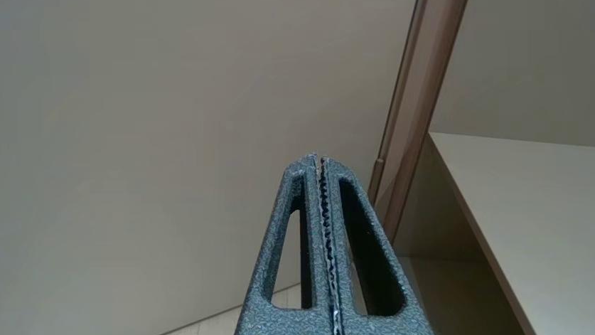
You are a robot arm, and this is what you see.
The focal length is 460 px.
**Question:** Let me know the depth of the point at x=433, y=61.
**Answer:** 825mm

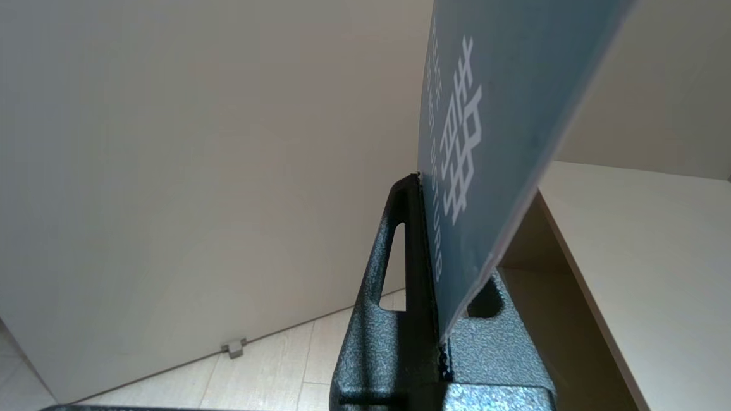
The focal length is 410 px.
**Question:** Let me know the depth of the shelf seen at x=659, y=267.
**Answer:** 598mm

